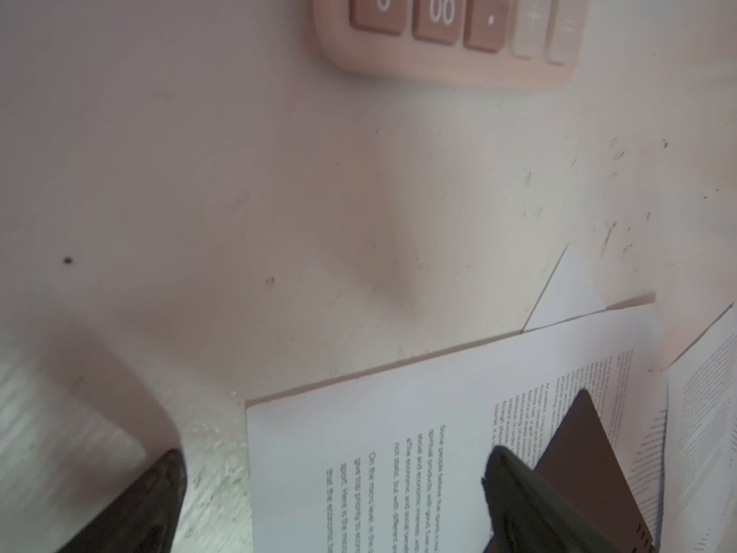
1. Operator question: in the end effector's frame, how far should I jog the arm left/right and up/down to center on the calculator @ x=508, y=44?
right by 6.5 centimetres and up by 10.7 centimetres
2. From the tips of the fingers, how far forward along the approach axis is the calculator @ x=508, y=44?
roughly 7.8 centimetres
